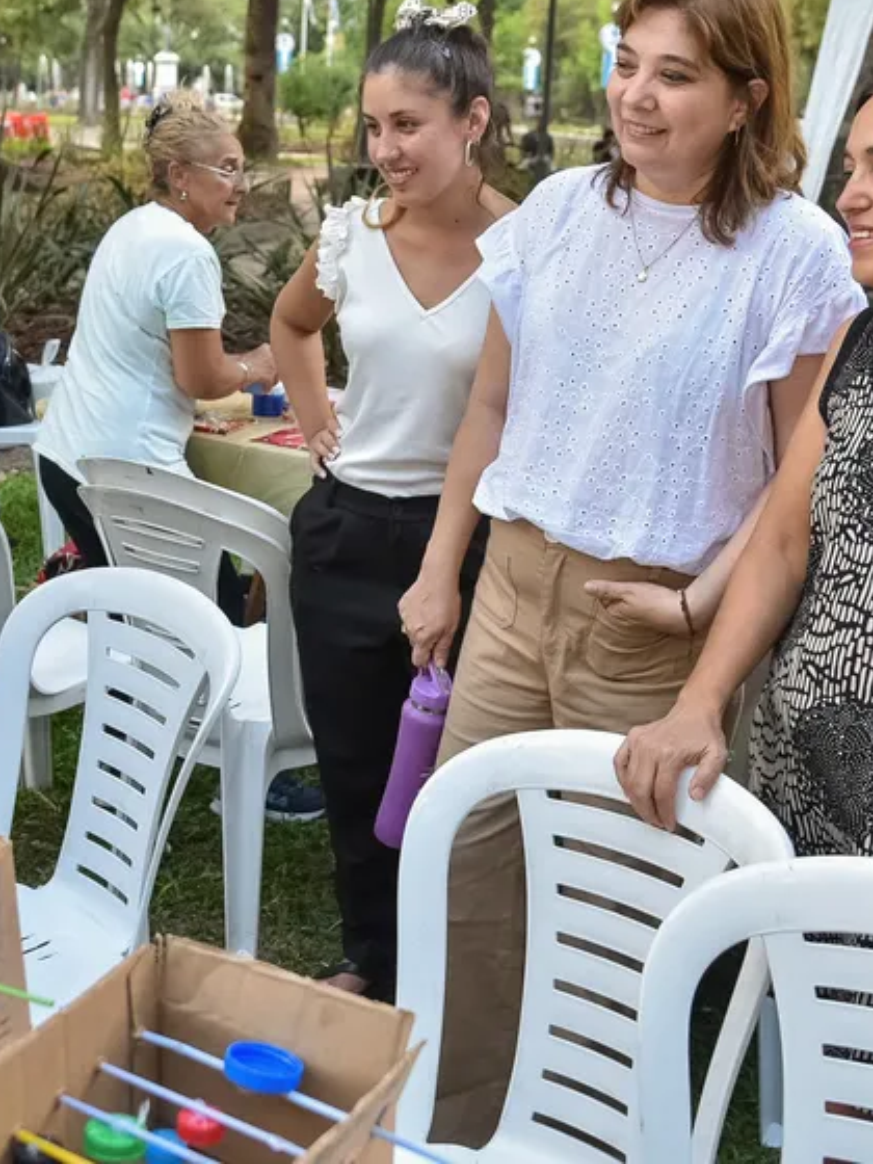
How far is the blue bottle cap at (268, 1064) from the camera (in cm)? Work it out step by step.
Opposite edges: (222, 1059), (303, 1077)
Real size ≈ 6.0 cm
Apparent size = √((303 - 222)² + (1077 - 1059)²) = 83 px
Focal length ≈ 1570 px
Depth = focal length · real size / apparent size = 1570 · 6.0 / 83 = 113.5 cm
